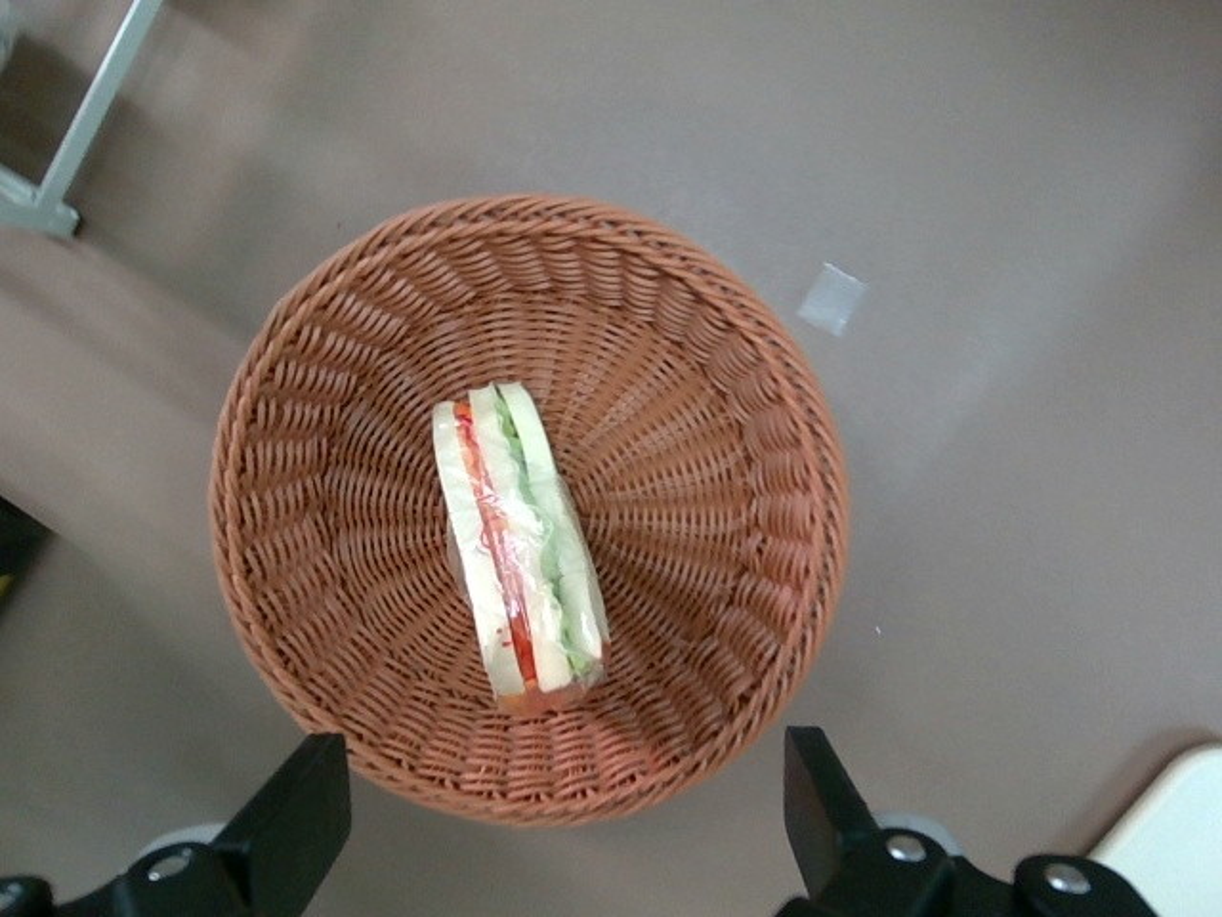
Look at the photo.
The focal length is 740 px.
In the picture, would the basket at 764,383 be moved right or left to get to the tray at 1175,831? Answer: right
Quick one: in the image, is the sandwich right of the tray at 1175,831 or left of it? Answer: left
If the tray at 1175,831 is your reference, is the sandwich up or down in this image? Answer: up
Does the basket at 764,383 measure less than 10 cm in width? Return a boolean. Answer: false
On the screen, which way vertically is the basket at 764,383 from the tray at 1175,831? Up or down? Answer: up
